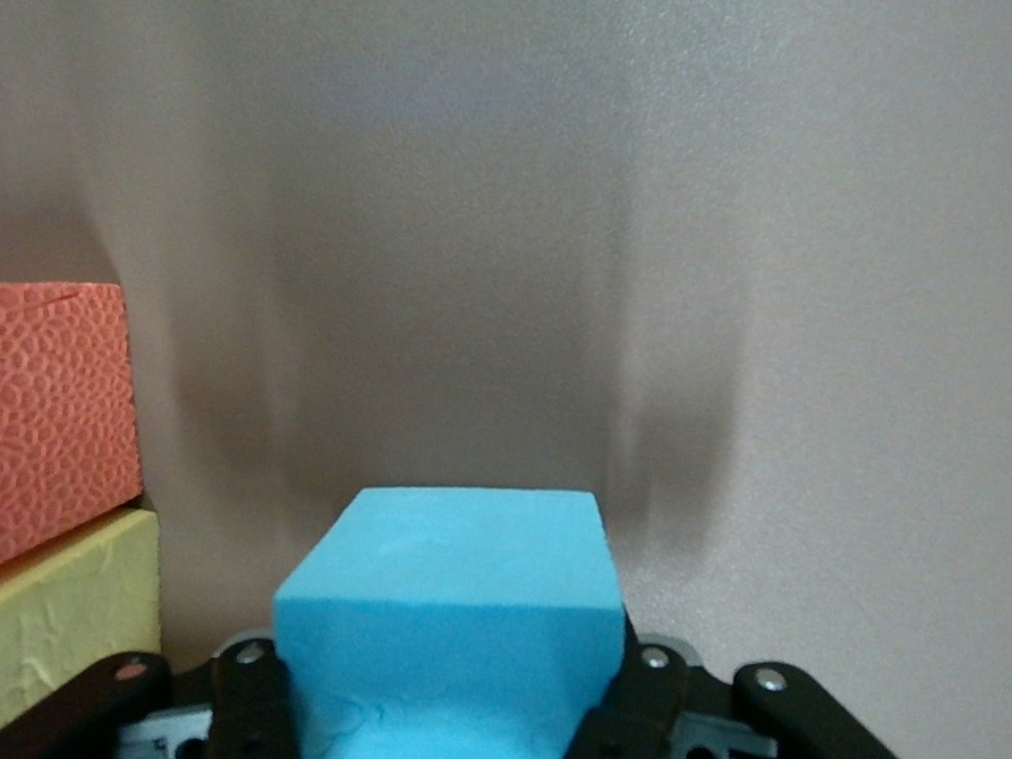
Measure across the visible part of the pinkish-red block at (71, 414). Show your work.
Real size ≈ 5.9 cm
Edge pixels: (71, 283), (71, 528)
Size in the image = 528 − 283 = 245 px
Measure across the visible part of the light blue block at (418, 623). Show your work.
Real size ≈ 6.1 cm
Edge pixels: (275, 623), (623, 623)
Size in the image = 623 − 275 = 348 px
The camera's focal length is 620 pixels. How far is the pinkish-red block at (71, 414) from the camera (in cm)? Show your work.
Depth = focal length × real size ÷ size in the image = 620 × 5.9 ÷ 245 = 14.9 cm
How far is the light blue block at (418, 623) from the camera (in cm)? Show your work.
Depth = focal length × real size ÷ size in the image = 620 × 6.1 ÷ 348 = 10.9 cm
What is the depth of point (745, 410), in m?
0.151
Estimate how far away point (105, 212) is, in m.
0.160
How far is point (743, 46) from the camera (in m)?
0.138
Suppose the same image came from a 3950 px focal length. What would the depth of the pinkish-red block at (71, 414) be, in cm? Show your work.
Depth = focal length × real size ÷ size in the image = 3950 × 5.9 ÷ 245 = 95.1 cm
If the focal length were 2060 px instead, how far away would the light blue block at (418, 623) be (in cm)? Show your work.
Depth = focal length × real size ÷ size in the image = 2060 × 6.1 ÷ 348 = 36.1 cm
